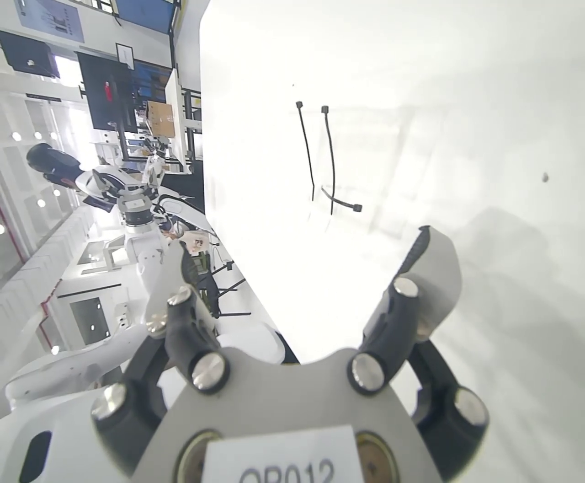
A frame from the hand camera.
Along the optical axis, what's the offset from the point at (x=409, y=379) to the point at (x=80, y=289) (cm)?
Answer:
444.9
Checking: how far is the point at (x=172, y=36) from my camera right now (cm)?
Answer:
392.6
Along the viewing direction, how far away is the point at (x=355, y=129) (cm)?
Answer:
18.0
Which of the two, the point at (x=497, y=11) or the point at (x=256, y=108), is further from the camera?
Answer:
point at (x=256, y=108)
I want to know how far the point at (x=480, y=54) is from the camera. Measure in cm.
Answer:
11.0
